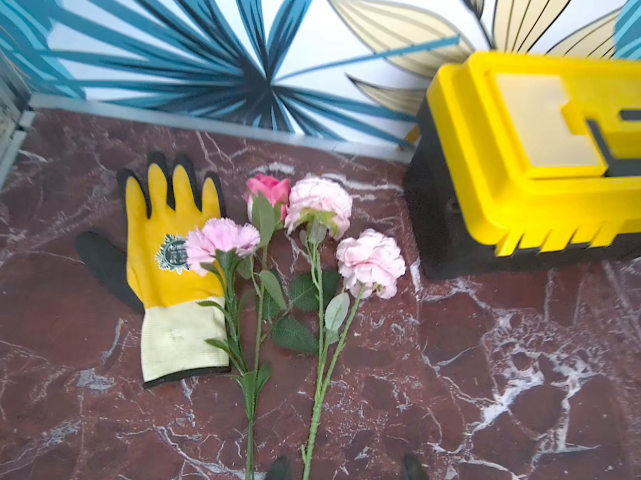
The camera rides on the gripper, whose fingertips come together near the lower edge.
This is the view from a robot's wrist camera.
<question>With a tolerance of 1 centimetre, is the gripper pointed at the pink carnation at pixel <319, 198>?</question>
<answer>no</answer>
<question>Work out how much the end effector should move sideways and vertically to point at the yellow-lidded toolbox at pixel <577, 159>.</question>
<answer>19.5 centimetres to the right, 3.7 centimetres up</answer>
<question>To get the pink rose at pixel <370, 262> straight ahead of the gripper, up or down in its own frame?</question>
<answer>down</answer>
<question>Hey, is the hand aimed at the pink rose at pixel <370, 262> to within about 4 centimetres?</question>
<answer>no</answer>
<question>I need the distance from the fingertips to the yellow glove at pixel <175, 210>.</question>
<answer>35.9 centimetres</answer>
